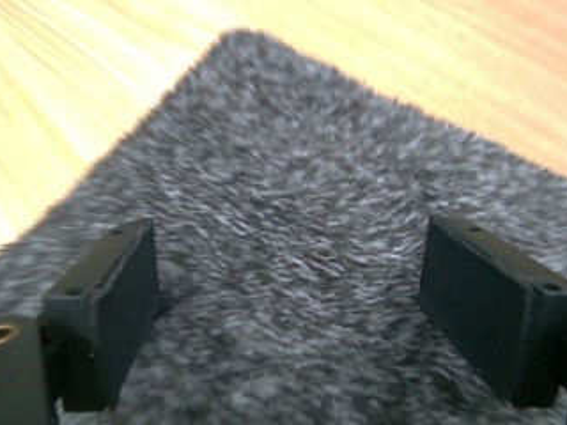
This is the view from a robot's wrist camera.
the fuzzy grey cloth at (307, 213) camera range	4.7in
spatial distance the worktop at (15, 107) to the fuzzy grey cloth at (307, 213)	5.0in
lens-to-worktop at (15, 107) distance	5.8in
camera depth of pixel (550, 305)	2.5in
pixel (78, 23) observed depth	6.8in
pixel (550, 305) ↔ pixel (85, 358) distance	3.0in
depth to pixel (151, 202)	4.8in
